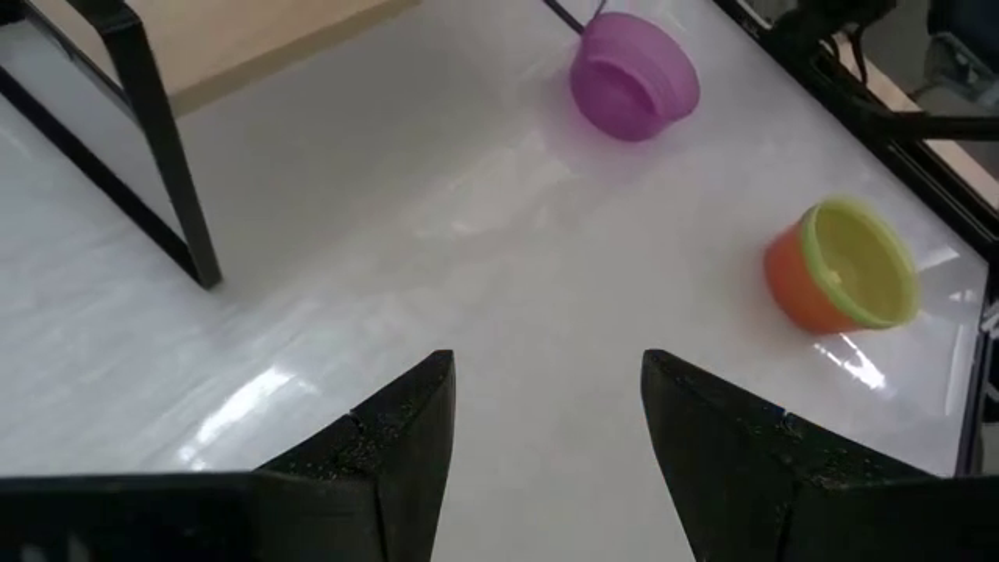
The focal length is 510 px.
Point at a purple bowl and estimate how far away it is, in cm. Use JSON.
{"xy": [632, 77], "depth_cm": 46.8}
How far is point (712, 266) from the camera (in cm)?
45.1
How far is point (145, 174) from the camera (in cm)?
29.0
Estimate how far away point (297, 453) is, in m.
0.062
